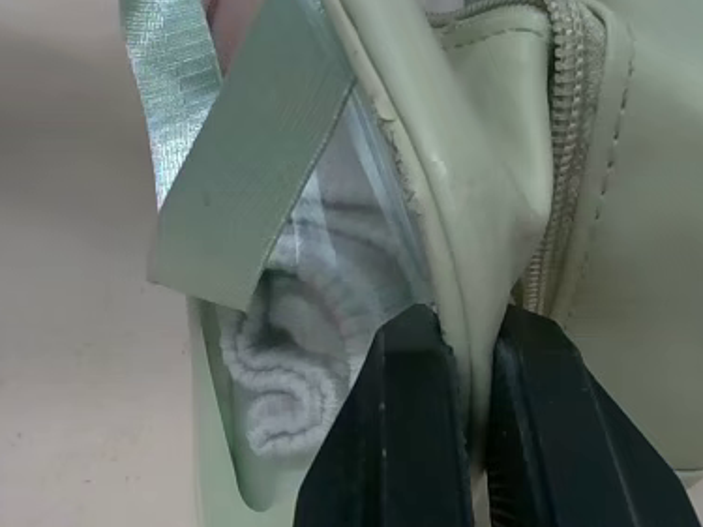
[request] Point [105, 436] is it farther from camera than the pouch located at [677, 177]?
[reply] Yes.
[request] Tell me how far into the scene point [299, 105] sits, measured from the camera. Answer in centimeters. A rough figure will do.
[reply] 11
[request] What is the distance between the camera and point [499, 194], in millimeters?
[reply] 82
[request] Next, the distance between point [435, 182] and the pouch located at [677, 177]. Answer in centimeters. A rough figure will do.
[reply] 4
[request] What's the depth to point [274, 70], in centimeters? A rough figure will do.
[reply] 11
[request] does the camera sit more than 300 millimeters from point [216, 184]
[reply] No.
